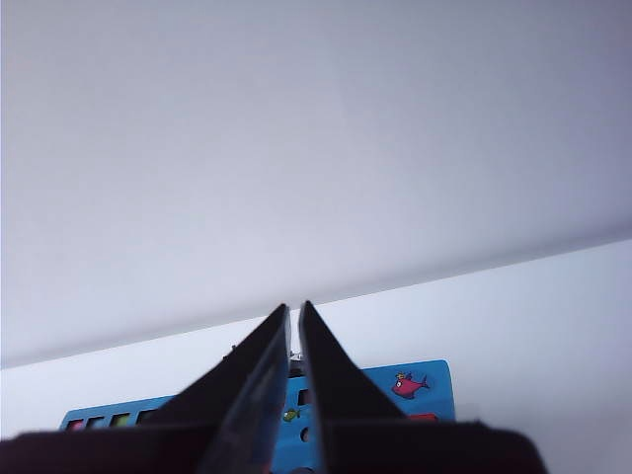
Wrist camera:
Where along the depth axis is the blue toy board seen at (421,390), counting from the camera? 0.365 m
